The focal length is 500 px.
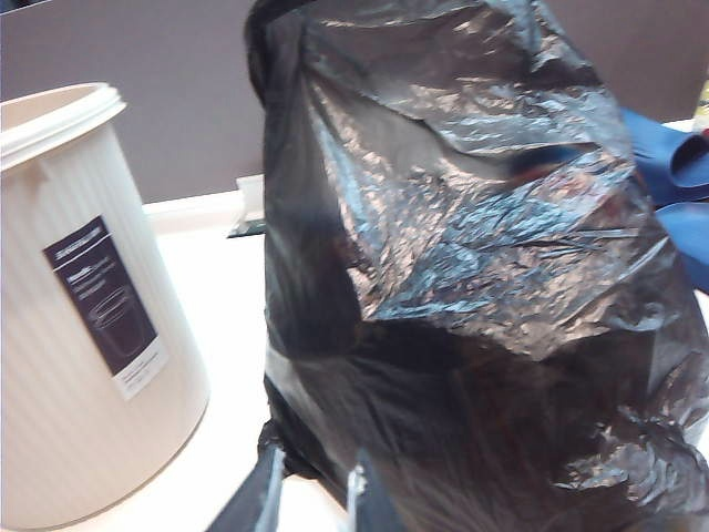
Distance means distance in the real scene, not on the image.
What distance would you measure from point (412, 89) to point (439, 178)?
0.192 feet

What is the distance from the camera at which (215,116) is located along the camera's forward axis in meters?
0.758

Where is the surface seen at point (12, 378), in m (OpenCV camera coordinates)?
(-0.202, 0.066, 0.293)

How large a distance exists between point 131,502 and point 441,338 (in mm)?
285

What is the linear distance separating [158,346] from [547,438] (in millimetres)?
276

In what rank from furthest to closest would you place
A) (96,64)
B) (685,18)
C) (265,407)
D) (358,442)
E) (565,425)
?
(96,64) > (685,18) > (265,407) > (358,442) > (565,425)

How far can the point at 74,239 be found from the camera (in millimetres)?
298

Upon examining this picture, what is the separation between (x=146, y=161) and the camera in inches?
32.23

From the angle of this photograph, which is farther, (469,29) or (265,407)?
(265,407)

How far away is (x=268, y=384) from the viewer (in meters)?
0.400

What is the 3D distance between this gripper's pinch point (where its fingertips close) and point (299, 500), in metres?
0.274

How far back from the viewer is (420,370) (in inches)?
9.12

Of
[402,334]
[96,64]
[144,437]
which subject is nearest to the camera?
[402,334]

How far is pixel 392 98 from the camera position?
0.283 m

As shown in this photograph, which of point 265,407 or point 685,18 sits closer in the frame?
point 265,407

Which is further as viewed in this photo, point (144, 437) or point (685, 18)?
point (685, 18)

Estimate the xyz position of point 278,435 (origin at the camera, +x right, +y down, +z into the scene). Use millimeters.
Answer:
(-60, 125, 369)

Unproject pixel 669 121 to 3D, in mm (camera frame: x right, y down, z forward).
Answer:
(403, -187, 660)

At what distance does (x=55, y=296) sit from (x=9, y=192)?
0.066 m

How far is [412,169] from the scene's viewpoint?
26.9 centimetres

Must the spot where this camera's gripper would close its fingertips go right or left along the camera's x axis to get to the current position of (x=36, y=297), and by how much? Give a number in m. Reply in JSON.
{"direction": "left", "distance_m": 0.175}

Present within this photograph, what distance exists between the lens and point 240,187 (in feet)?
2.571

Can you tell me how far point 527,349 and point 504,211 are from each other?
2.82 inches

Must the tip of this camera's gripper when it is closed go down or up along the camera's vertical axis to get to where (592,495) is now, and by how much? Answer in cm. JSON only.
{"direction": "down", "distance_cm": 5.2}

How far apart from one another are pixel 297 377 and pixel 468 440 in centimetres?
12.1

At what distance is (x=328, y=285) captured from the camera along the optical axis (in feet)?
0.885

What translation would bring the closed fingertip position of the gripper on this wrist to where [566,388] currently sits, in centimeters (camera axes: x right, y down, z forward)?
(9.2, 1.3, 10.8)
